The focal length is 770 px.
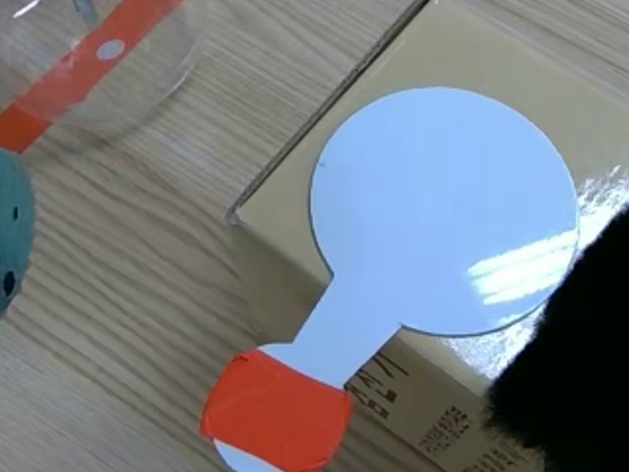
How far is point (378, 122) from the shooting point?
8.20 inches

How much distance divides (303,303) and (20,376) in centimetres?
12.8

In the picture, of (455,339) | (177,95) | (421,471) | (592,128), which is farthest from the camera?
(177,95)

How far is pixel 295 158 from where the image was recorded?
0.206 meters

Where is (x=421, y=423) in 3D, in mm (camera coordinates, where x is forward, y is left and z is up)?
(238, -33, -57)

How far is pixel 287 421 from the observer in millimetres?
179

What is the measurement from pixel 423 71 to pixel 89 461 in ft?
0.566

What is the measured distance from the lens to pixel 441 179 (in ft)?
0.660

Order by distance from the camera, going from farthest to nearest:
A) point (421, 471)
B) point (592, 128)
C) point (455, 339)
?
point (421, 471)
point (592, 128)
point (455, 339)

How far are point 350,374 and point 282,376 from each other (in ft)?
0.052

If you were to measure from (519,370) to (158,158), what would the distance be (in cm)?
19.4

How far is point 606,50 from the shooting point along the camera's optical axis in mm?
349

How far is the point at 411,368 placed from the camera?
0.645ft

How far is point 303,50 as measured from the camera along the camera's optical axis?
348mm

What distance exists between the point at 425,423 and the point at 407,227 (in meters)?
0.071

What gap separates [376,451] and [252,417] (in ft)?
0.361

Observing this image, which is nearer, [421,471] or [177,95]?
[421,471]

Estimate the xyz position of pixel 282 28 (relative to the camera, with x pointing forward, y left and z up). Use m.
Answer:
(0.353, 0.015, 0.096)

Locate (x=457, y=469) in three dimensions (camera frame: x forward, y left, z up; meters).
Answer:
(0.256, -0.047, -0.076)

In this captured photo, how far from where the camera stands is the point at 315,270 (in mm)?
193

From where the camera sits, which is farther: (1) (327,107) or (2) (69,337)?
(2) (69,337)

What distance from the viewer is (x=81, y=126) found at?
0.324 m

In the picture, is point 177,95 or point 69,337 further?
point 177,95
